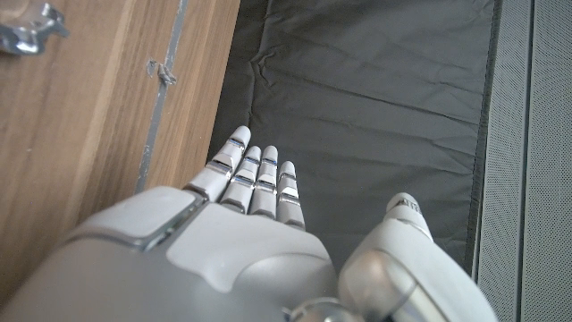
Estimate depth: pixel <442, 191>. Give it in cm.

63.3

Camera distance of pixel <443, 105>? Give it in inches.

25.2

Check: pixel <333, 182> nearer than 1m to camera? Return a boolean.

true

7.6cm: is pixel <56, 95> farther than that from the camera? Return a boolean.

true

